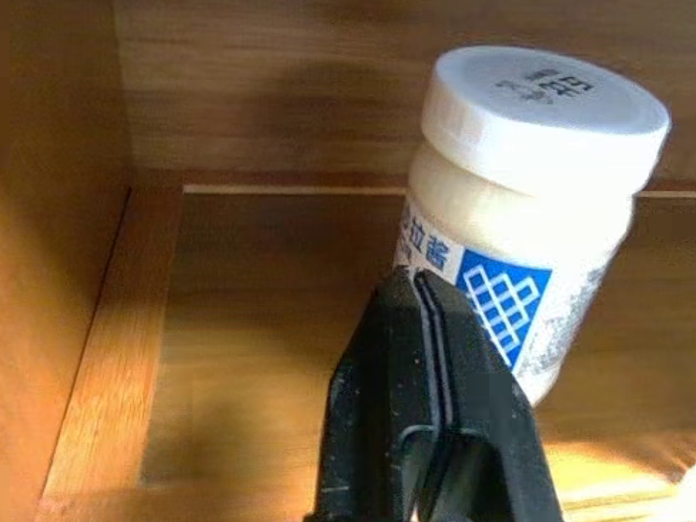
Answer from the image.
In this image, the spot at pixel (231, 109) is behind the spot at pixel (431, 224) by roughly 108 mm.
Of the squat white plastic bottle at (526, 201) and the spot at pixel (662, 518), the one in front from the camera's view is the squat white plastic bottle at (526, 201).
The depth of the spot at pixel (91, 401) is 178 mm.
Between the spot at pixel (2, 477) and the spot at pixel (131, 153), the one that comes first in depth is the spot at pixel (2, 477).
